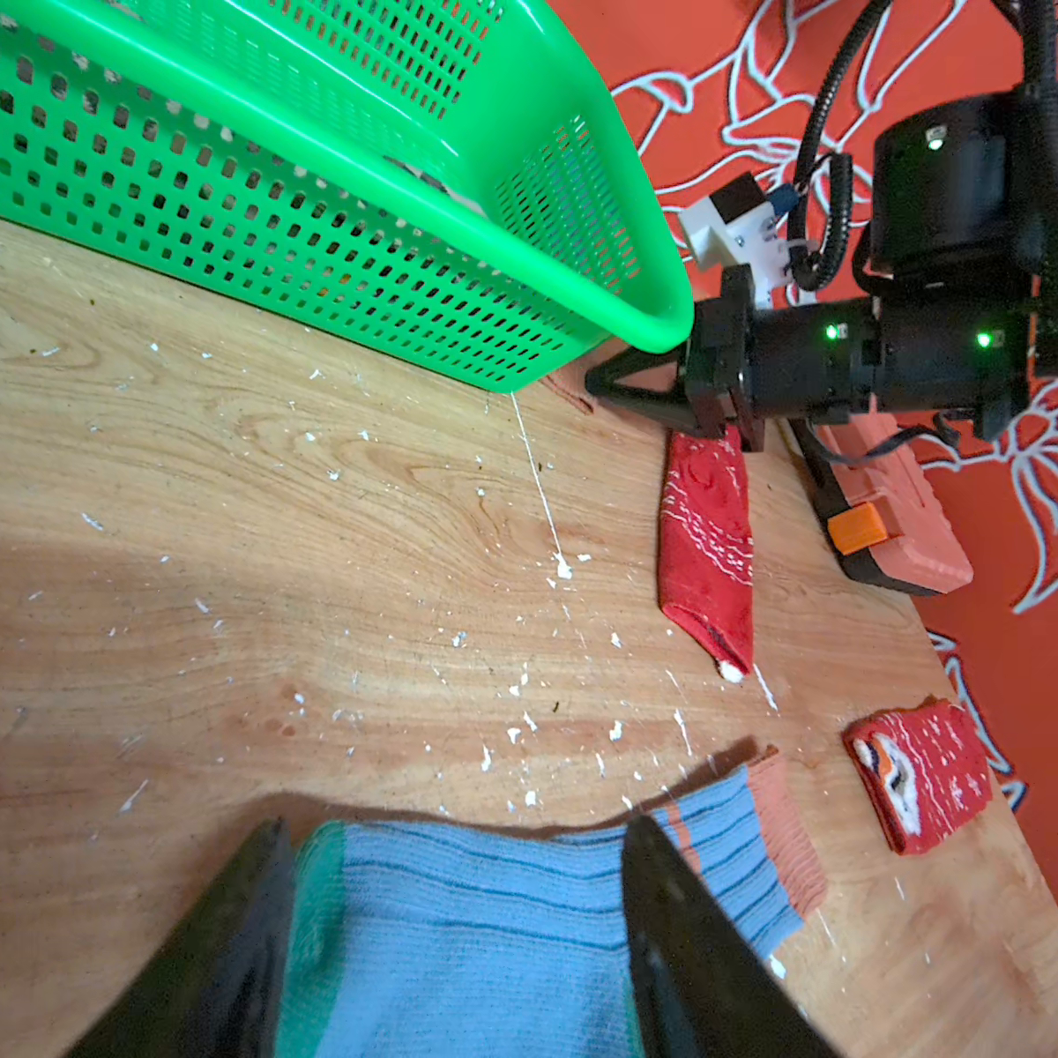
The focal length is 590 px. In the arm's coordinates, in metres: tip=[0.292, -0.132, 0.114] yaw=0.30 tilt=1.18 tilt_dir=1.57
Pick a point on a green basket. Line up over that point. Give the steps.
Green basket: at (166, 130)
Where the gripper would land: (242, 892)
Offset right in the picture ≈ -0.081 m
Offset up in the picture ≈ 0.164 m
Picture right, in the arm's axes = (cos(yaw), sin(yaw)) = (cos(0.30), sin(0.30)) = (0.955, 0.296)
Picture up, in the arm's axes = (-sin(yaw), cos(yaw)) = (-0.296, 0.955)
Move = offset right × picture right + offset up × picture up = -0.081 × (0.955, 0.296) + 0.164 × (-0.296, 0.955) = (-0.126, 0.133) m
Target = tip + move = (0.292, -0.132) + (-0.126, 0.133) = (0.166, 0.001) m
Length of the move = √((-0.126)² + 0.133²) = 0.183 m
Already lined up (within 0.02 m)? 0.183 ≥ 0.02, so no
